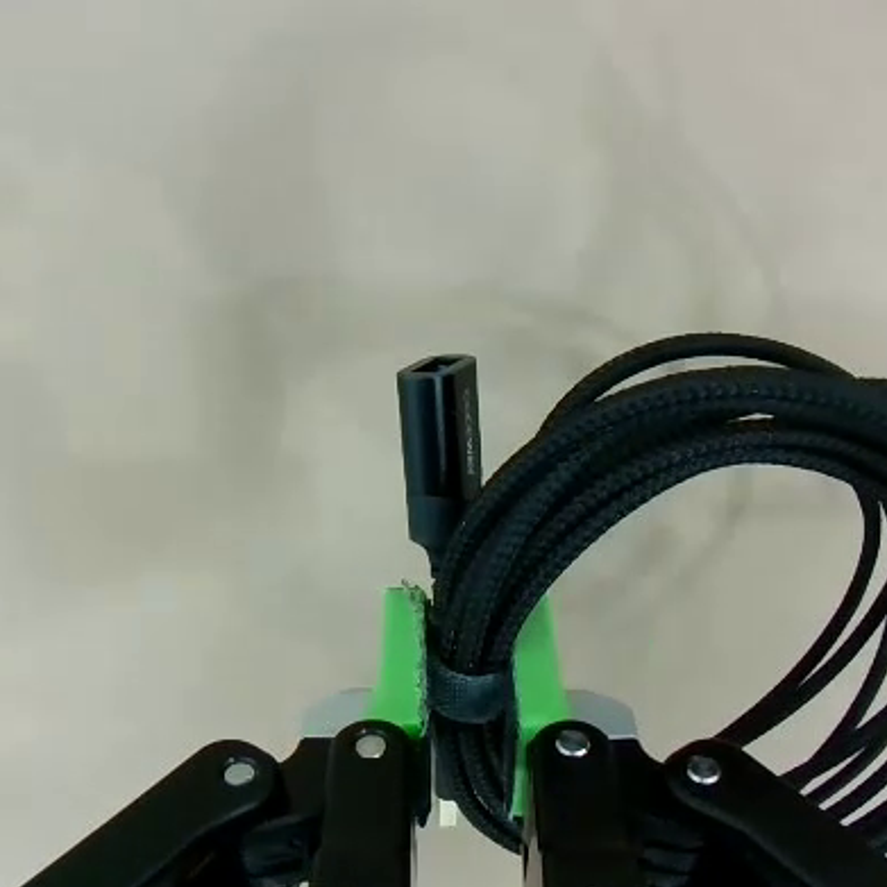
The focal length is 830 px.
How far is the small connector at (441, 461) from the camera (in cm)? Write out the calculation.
Real size ≈ 1.3 cm
Opposite edges: (405, 464), (479, 459)
Size in pixels = √((479 - 405)² + (464 - 459)²) = 74 px
Distance = focal length · real size / size in pixels = 830 · 1.3 / 74 = 14.6 cm
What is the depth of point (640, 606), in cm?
23.6
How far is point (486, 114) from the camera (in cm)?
19.4
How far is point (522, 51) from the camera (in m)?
0.188
